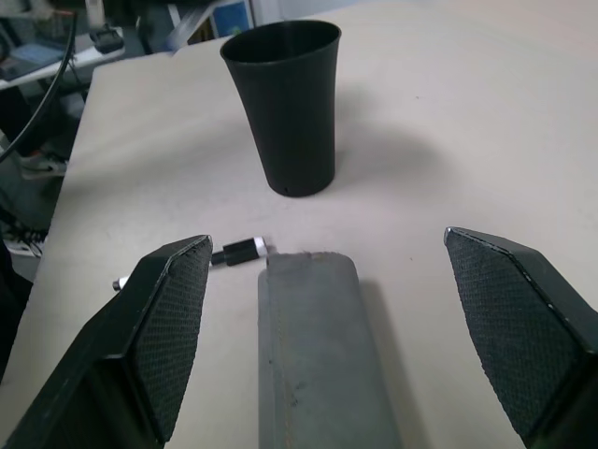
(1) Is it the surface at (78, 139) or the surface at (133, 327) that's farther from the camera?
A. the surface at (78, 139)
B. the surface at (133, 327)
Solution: A
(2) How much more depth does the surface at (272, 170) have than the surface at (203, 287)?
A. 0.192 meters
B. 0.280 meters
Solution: A
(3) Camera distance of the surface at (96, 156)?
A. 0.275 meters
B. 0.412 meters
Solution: B
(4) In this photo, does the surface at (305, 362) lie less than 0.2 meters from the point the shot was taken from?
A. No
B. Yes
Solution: B
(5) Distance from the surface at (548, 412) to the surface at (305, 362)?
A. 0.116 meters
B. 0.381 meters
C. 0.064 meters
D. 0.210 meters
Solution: A
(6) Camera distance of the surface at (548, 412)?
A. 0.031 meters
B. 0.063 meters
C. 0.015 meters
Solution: B
